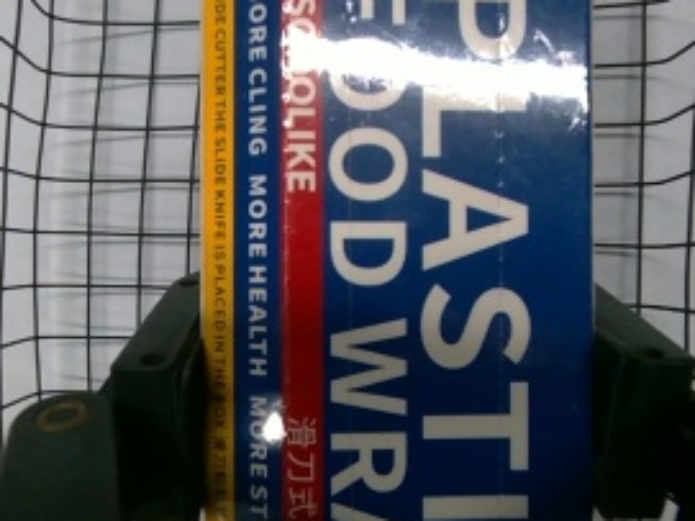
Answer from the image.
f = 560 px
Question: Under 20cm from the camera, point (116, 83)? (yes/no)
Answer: yes

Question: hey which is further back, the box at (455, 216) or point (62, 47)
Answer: point (62, 47)

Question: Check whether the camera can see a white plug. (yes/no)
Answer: no

